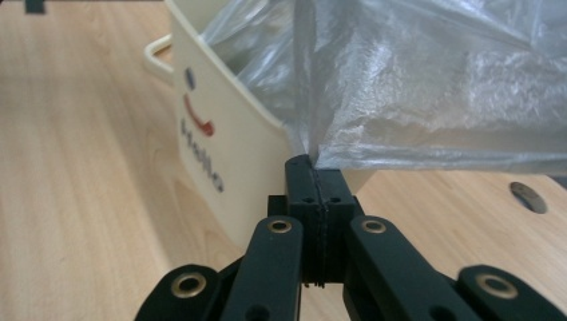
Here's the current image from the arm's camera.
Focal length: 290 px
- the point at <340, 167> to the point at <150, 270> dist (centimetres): 17.8
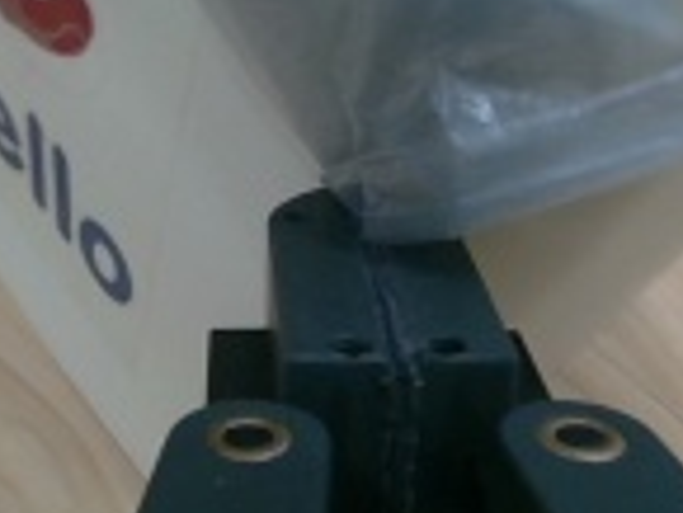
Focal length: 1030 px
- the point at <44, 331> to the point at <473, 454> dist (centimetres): 14.5
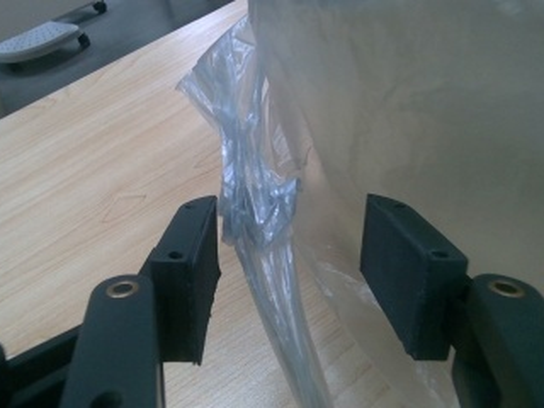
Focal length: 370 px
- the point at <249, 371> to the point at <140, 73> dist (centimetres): 27.9
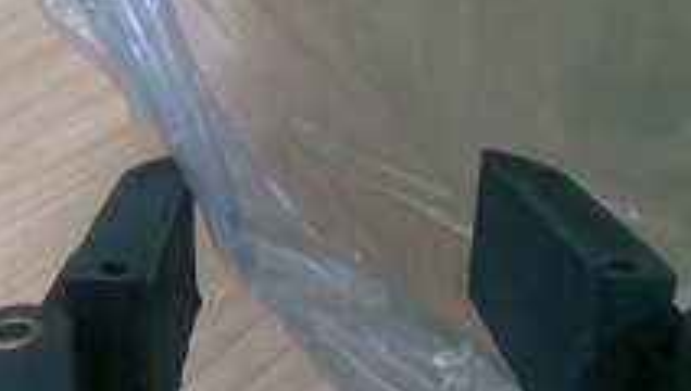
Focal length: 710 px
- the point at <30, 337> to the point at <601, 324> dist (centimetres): 5.6
